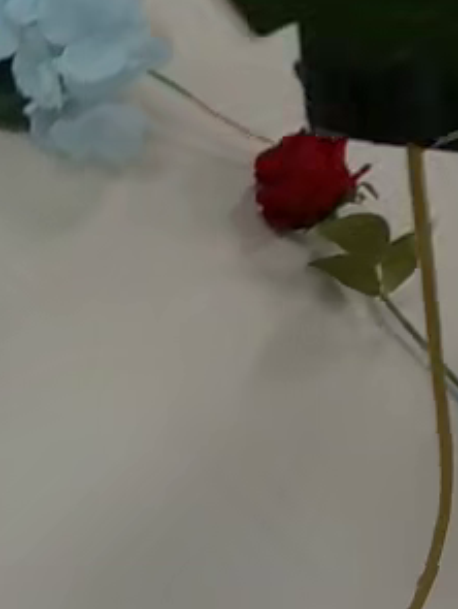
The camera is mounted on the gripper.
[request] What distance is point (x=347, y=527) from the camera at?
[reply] 18.5 inches.
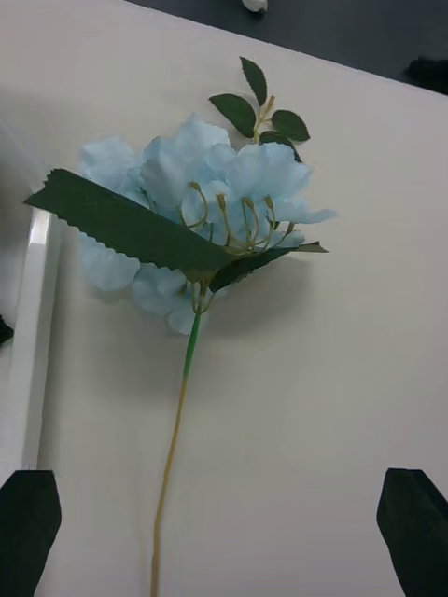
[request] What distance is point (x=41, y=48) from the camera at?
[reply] 12.0 inches.
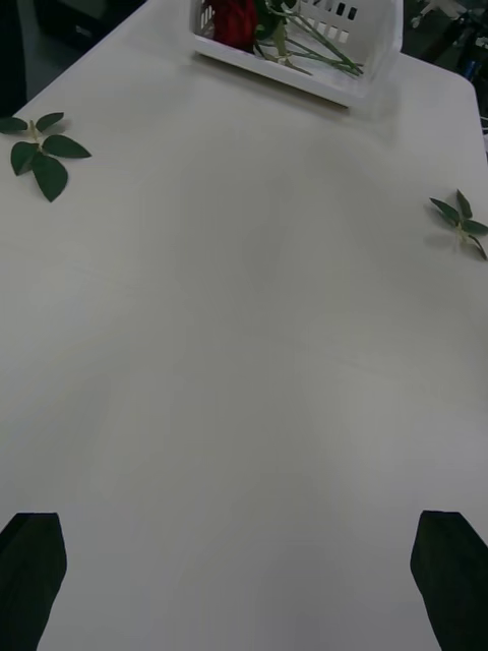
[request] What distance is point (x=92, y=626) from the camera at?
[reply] 10.8 inches.
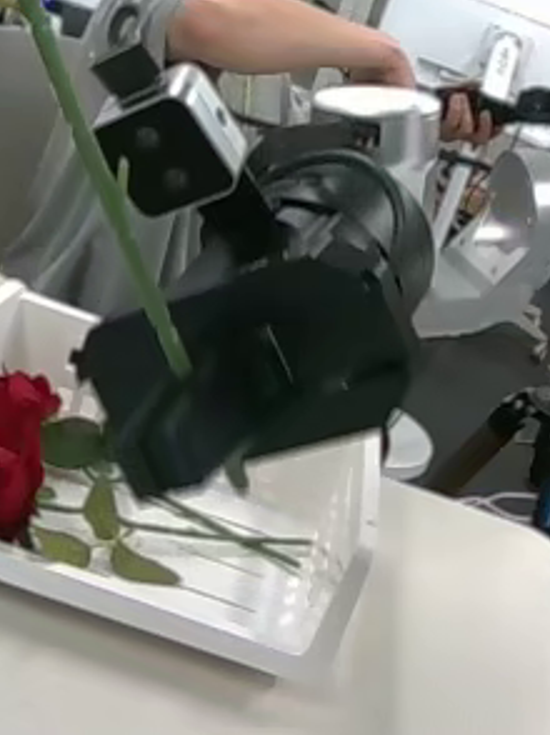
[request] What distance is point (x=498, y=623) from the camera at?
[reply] 34.7 inches.
